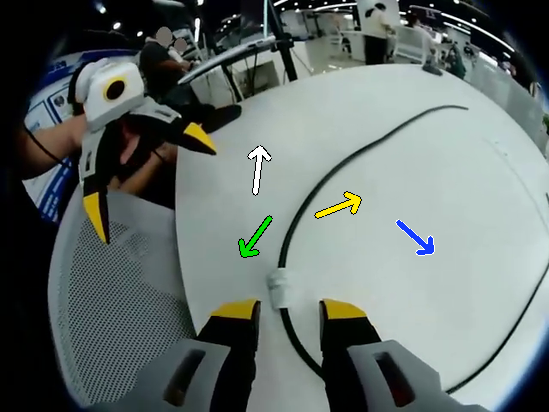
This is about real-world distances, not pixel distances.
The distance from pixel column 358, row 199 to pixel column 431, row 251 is 3.7 inches.
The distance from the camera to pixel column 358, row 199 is 6.9 inches.
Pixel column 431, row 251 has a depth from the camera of 4.9 inches.
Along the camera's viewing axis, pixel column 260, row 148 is 10.3 inches out.
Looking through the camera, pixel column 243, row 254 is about 6.9 inches away.
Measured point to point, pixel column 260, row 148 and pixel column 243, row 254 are 6.4 inches apart.
